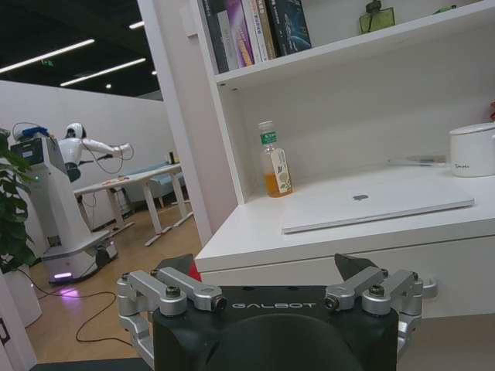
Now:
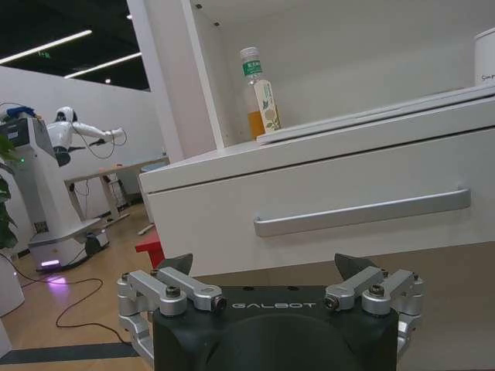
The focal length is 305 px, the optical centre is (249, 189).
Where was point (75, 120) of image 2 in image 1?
[84, 136]
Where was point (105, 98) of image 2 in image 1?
[110, 110]
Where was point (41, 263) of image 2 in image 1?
[54, 276]
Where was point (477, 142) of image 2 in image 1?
[443, 249]
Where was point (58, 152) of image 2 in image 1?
[69, 168]
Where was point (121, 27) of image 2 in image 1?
[123, 36]
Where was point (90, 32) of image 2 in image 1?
[93, 41]
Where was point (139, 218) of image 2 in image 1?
[145, 228]
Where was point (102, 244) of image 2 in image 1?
[111, 256]
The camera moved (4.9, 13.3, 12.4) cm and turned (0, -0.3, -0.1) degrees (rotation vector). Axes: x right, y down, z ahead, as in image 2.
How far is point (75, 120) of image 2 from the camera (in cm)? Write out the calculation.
In image 1: (84, 136)
Lens distortion: small
Corrected for the turn = (84, 136) rotated by (0, 0.3, 0.1) degrees = (86, 136)
Parallax in y = 136 − 120 = 16 px
Pixels from centre = 136 − 189 = -53 px
Depth = (focal length × move down − pixels from centre × move ahead) ÷ parallax = (305 × 13.3 − (-53) × 12.4) ÷ 16 = (4056.5 − (-657.2)) ÷ 16 = 4713.7 ÷ 16 = 294.6 cm
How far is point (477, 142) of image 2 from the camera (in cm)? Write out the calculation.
In image 1: (443, 249)
Lens distortion: small
Corrected for the turn = (443, 249) rotated by (0, 0.3, 0.1) degrees = (445, 250)
Parallax in y = 250 − 142 = 108 px
Pixels from centre = 250 − 189 = 61 px
Depth = (focal length × move down − pixels from centre × move ahead) ÷ parallax = (305 × 13.3 − 61 × 12.4) ÷ 108 = (4056.5 − 756.4) ÷ 108 = 3300.1 ÷ 108 = 30.6 cm
